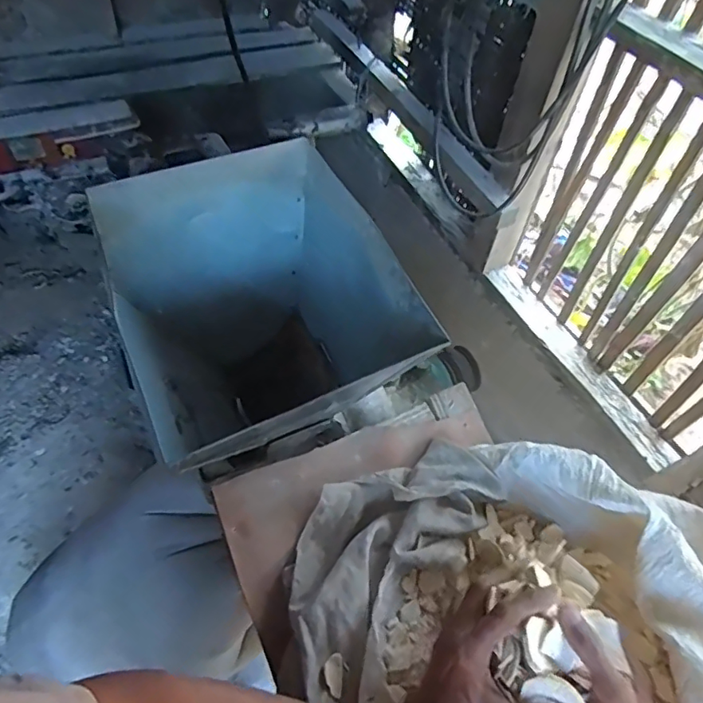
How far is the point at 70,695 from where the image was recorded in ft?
0.991

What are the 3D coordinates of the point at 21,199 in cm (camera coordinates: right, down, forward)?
(-107.0, -49.3, 173.8)

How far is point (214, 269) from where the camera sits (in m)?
0.559

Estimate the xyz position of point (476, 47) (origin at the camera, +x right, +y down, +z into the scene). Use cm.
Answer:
(25.7, -62.6, 110.3)

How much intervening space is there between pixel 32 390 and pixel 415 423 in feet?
4.457

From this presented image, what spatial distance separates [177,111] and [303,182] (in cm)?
129.8

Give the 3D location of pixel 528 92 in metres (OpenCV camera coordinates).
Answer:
(0.332, -0.484, 1.002)

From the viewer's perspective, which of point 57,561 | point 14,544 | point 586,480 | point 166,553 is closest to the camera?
point 586,480

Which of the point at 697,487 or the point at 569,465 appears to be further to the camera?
the point at 697,487

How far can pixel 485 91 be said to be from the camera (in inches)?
46.40

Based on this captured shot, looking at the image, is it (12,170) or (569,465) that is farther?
(12,170)

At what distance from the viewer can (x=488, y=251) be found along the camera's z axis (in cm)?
129.5

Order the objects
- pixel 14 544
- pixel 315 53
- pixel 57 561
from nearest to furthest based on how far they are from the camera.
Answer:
pixel 57 561 < pixel 14 544 < pixel 315 53

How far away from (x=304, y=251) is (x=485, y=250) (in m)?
0.816

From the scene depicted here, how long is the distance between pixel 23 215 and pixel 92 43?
24.28 inches

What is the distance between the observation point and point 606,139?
0.980 meters

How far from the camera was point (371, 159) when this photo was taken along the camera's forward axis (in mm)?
1699

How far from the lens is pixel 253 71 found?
164.5 centimetres

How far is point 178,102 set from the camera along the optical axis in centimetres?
162.2

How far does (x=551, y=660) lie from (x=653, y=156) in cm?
85.4

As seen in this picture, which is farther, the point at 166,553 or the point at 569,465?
the point at 166,553

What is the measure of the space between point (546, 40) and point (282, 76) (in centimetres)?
100.2

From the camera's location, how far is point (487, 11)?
1.077 metres
